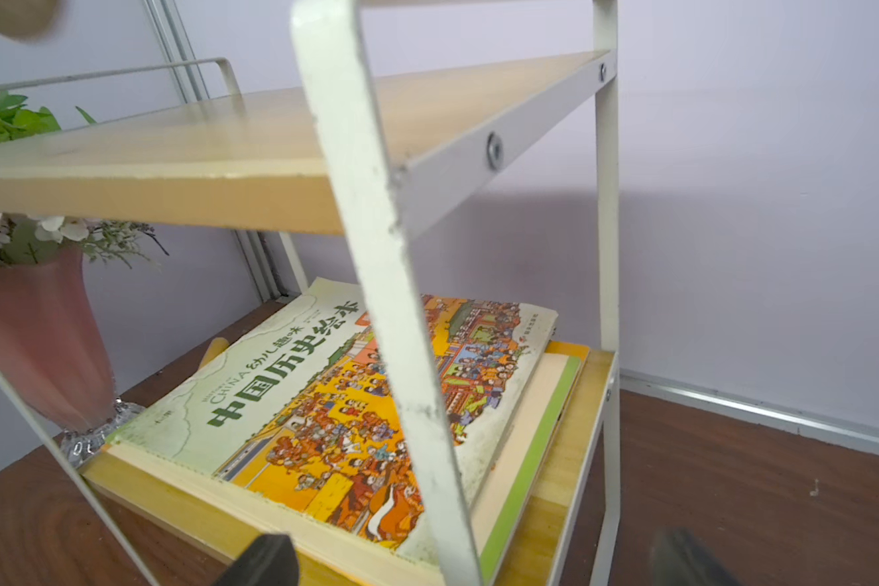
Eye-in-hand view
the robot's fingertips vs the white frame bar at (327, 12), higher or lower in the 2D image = lower
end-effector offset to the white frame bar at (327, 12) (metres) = 0.020 to the left, 0.092 up, 0.019 forward
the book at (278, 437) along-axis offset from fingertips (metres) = 0.137
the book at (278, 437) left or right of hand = left
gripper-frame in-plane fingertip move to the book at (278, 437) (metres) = 0.102 to the left, 0.108 down
